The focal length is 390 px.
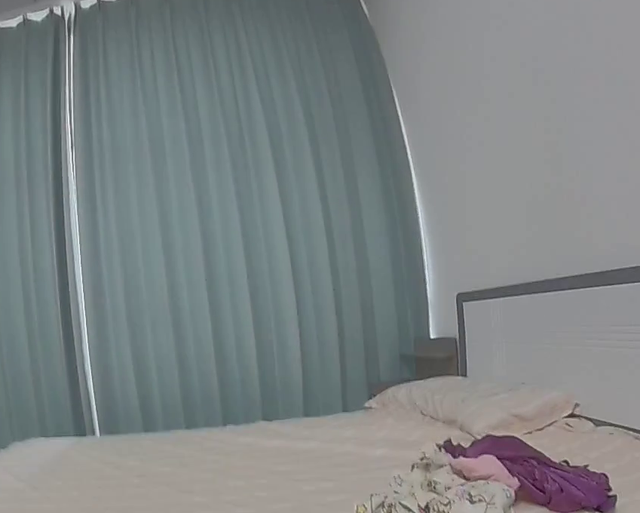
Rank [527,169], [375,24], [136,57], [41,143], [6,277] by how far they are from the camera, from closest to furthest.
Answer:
[527,169], [6,277], [41,143], [136,57], [375,24]

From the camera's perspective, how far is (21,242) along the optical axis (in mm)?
1621

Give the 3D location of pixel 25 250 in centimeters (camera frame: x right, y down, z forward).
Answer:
(-144.3, -11.0, 161.9)

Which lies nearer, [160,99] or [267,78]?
[160,99]

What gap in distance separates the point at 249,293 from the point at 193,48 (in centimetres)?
142.3

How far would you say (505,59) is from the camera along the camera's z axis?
1.46m

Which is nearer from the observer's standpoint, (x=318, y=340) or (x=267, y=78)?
(x=318, y=340)

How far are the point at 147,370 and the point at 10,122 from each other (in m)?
1.60

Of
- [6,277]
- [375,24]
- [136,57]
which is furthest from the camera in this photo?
[375,24]

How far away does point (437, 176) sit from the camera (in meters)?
2.01

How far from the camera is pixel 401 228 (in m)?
2.19

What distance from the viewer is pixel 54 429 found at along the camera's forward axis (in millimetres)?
1481

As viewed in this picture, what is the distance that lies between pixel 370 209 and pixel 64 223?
5.162 ft

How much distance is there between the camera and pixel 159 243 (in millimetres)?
1819

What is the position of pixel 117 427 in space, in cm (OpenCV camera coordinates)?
(-96.1, 80.8, 158.5)

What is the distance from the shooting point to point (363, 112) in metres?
2.27

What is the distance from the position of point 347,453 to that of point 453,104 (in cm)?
154.9

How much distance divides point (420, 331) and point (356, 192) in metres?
0.80

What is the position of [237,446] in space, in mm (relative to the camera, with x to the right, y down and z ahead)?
(-247, 608, 1143)

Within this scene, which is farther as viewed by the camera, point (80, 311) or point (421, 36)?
point (421, 36)

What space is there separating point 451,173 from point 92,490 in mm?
1905

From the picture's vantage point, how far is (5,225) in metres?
1.61

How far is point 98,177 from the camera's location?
5.908ft
